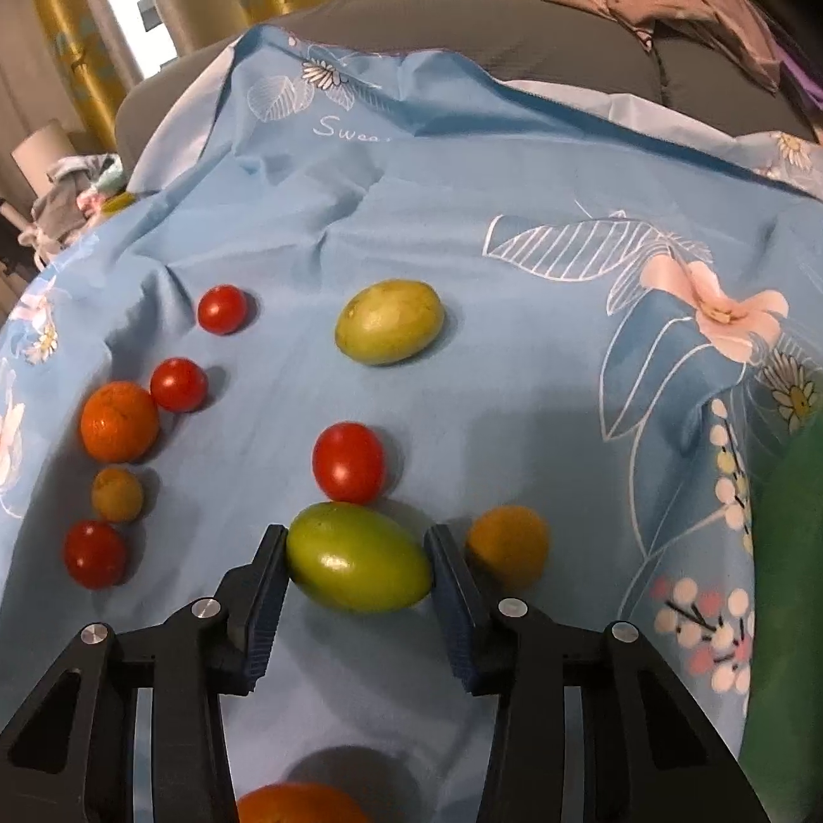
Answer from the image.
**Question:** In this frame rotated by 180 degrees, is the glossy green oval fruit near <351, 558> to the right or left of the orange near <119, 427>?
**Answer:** Left.

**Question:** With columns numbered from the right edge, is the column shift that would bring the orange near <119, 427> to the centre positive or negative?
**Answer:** Negative.

